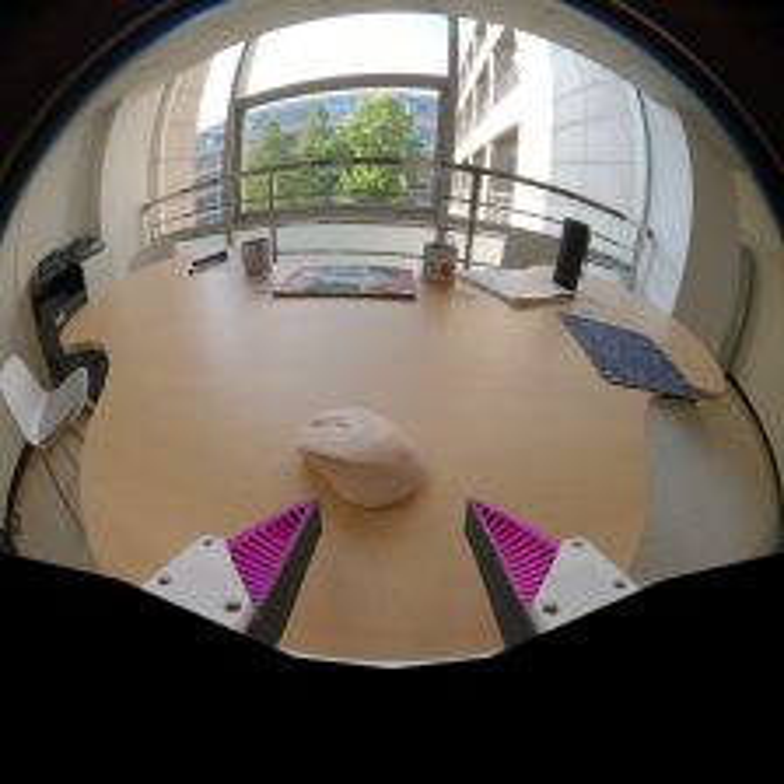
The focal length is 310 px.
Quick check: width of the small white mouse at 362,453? Roughly 6.4 cm.
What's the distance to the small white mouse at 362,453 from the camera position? Roughly 21.5 cm.
